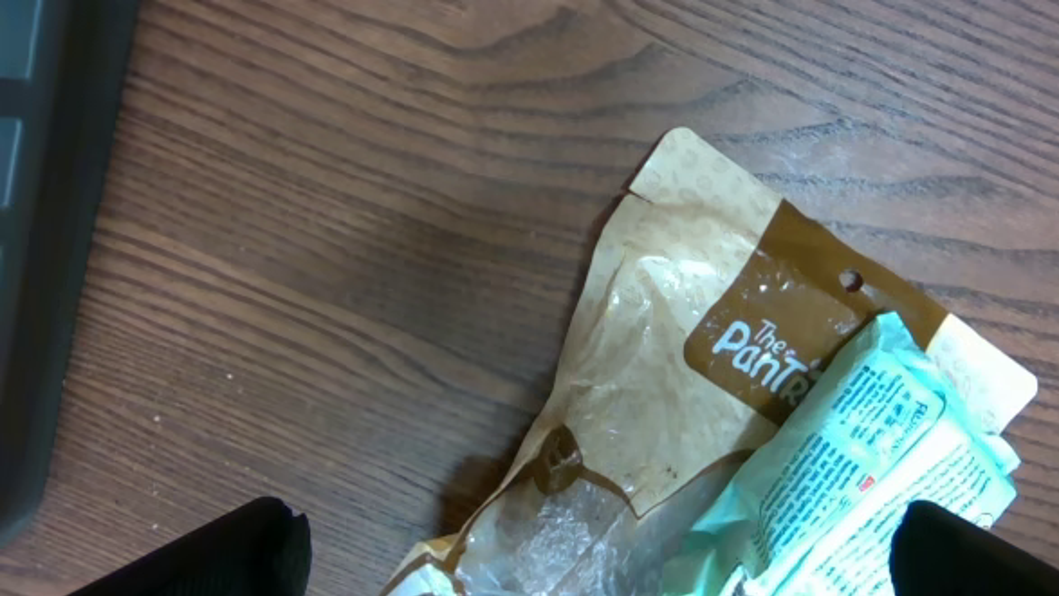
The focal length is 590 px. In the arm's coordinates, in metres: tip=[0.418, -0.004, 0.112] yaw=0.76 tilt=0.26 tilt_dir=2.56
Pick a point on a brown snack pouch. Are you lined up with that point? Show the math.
Brown snack pouch: pixel (731, 295)
Spot straight below the gripper: (593, 376)
Offset right in the picture ≈ 0.043 m
Offset up in the picture ≈ 0.024 m
Picture right, in the arm's axes = (cos(yaw), sin(yaw)) = (cos(0.76), sin(0.76)) = (0.725, 0.689)
Picture up, in the arm's axes = (-sin(yaw), cos(yaw)) = (-0.689, 0.725)
Move = offset right × picture right + offset up × picture up = 0.043 × (0.725, 0.689) + 0.024 × (-0.689, 0.725) = (0.015, 0.047) m
New position = tip + move = (0.418, -0.004) + (0.015, 0.047) = (0.433, 0.043) m
Distance to move = √(0.015² + 0.047²) = 0.049 m
Lined up (within 0.02 m)? 0.049 ≥ 0.02, so no
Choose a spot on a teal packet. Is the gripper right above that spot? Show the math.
Teal packet: pixel (776, 577)
Spot straight below the gripper: (593, 376)
Offset right in the picture ≈ 0.056 m
Offset up in the picture ≈ -0.054 m
Picture right, in the arm's axes = (cos(yaw), sin(yaw)) = (cos(0.76), sin(0.76)) = (0.725, 0.689)
Picture up, in the arm's axes = (-sin(yaw), cos(yaw)) = (-0.689, 0.725)
Move = offset right × picture right + offset up × picture up = 0.056 × (0.725, 0.689) + (-0.054) × (-0.689, 0.725) = (0.078, -0.001) m
New position = tip + move = (0.418, -0.004) + (0.078, -0.001) = (0.496, -0.005) m
Distance to move = √(0.078² + (-0.001)²) = 0.078 m
Lined up (within 0.02 m)? 0.078 ≥ 0.02, so no
